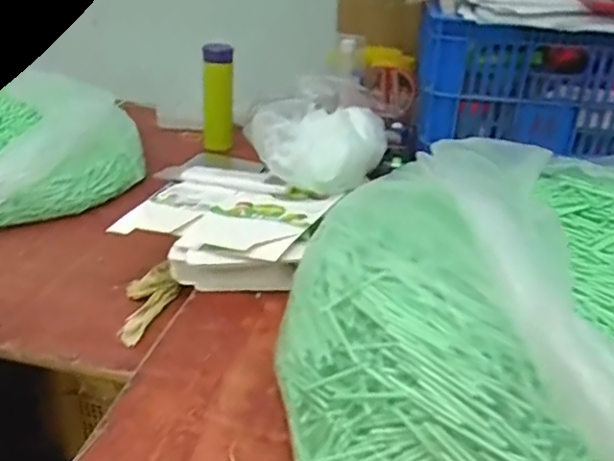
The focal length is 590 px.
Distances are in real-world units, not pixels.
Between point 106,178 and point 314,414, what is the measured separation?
2.220ft

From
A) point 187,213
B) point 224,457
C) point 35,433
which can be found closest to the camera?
point 224,457

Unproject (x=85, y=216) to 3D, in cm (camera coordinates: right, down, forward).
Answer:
(-35.5, -2.2, 94.7)

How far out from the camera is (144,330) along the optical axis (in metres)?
0.688

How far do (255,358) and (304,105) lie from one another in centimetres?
40.1

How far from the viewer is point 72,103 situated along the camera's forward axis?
106.0 centimetres

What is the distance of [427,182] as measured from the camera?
52.9cm

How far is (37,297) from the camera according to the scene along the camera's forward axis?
2.437 feet

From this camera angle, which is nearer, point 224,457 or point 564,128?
point 224,457

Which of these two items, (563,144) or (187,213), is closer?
(187,213)

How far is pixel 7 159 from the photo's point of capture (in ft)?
2.875

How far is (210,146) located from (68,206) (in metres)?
0.391

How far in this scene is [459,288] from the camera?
43.1 centimetres

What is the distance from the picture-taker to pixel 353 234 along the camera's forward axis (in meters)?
0.525

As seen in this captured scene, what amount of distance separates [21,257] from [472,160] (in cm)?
62.1

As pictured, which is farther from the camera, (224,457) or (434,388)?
(224,457)

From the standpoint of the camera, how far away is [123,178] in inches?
39.55

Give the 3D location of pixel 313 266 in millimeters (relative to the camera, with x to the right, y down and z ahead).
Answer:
(5, 31, 515)

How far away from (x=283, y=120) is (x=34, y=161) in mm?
394

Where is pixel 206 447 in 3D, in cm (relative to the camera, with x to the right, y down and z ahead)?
(-8.0, 17.4, 47.3)

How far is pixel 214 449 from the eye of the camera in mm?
471

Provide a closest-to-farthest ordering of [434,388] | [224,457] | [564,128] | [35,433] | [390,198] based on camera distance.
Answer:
[434,388] < [224,457] < [390,198] < [564,128] < [35,433]

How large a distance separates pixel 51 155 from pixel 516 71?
2.295 ft
